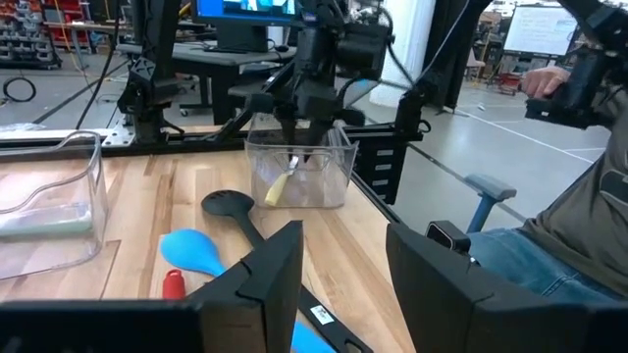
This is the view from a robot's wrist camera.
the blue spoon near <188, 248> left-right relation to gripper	left
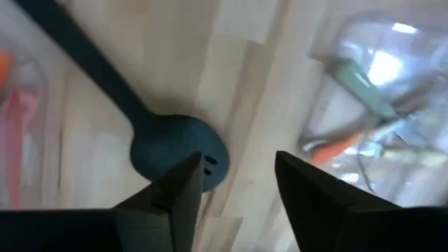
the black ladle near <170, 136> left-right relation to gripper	left
